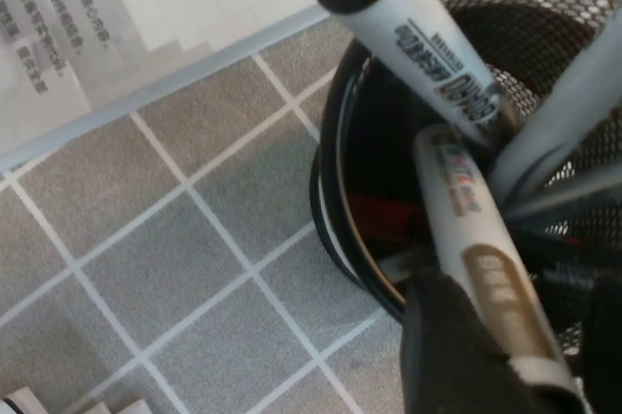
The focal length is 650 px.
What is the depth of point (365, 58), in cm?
13.4
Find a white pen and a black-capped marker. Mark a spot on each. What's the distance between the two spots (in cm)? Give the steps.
White pen: at (483, 264), depth: about 12.9 cm
Black-capped marker: at (408, 17), depth: about 11.3 cm
Gap across the image: about 4.8 cm
Depth gap = 12.9 - 11.3 = 1.6 cm
Distance = sqrt(gap across the image^2 + depth gap^2) = sqrt(4.8^2 + 1.6^2) = 5.1 cm
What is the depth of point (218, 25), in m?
0.22
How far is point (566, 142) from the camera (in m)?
0.15
